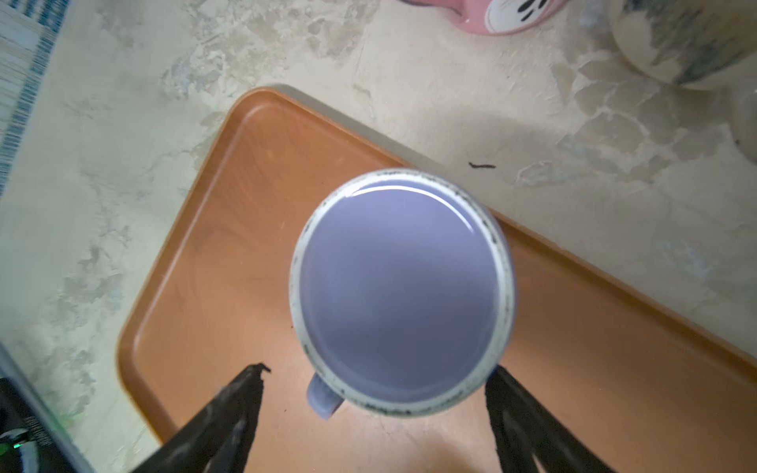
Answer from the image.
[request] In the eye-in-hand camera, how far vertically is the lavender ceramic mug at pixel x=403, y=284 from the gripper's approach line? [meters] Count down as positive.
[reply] -0.034
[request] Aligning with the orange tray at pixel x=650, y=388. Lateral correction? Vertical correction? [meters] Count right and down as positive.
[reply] (0.136, 0.034)
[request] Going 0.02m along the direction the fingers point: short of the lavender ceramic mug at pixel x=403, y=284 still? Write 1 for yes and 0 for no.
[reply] 0
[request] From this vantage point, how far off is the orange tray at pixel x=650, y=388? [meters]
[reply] 0.129
